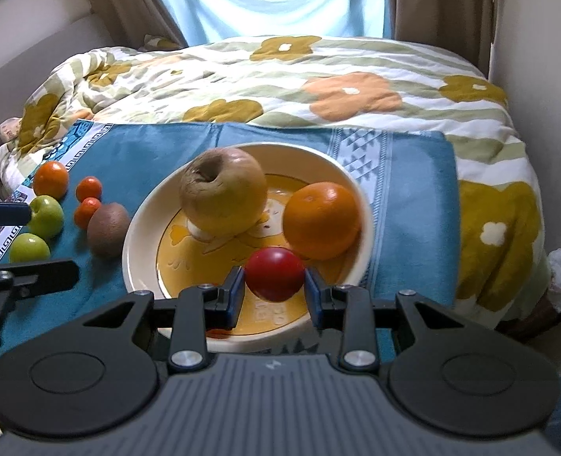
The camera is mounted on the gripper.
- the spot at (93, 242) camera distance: 24.3cm
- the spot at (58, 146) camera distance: 44.9cm
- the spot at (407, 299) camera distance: 8.8cm
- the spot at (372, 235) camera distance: 20.1cm
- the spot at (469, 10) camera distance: 81.6cm
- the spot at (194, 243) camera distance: 25.6cm
